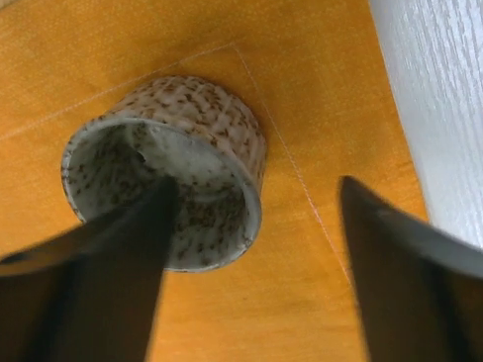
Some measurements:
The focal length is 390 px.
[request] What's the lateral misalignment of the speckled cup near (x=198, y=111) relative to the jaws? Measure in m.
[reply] left: 0.018
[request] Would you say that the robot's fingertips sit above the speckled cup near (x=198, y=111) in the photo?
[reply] no
